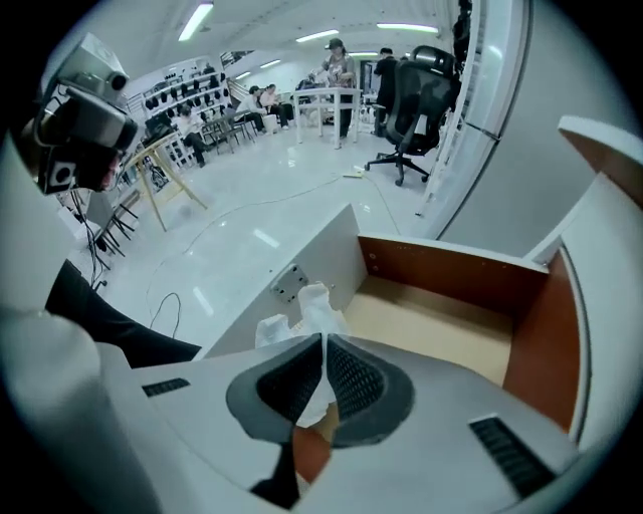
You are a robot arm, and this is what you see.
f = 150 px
front-most of the spot at column 265, row 177, the spot at column 446, row 205: The spot at column 446, row 205
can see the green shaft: N
open drawer position in the image: column 442, row 321
camera depth of the spot at column 307, row 141: 211.4 centimeters
